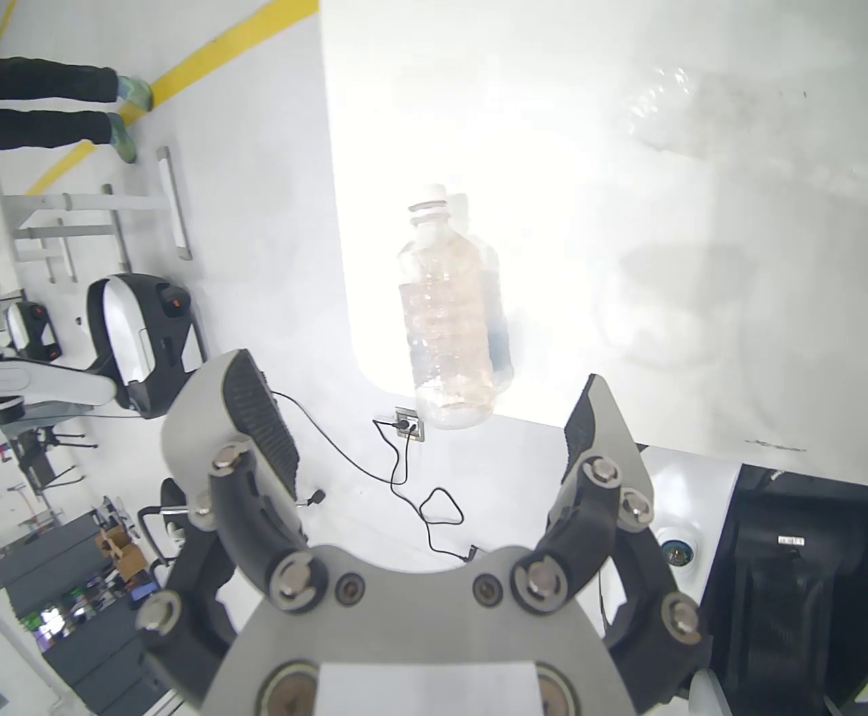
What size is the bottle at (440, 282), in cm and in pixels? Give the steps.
Actual size: about 18.6 cm
Endpoints: (430, 186), (457, 428)
Apparent size = sqrt((457 - 430)^2 + (428 - 186)^2) = 244 px
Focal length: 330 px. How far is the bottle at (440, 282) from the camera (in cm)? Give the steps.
Depth = focal length * actual size / apparent size = 330 * 18.6 / 244 = 25.2 cm
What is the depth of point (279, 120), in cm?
102.8
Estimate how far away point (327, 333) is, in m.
1.21
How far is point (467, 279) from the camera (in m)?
0.24
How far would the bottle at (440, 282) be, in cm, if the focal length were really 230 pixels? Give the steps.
Depth = focal length * actual size / apparent size = 230 * 18.6 / 244 = 17.5 cm
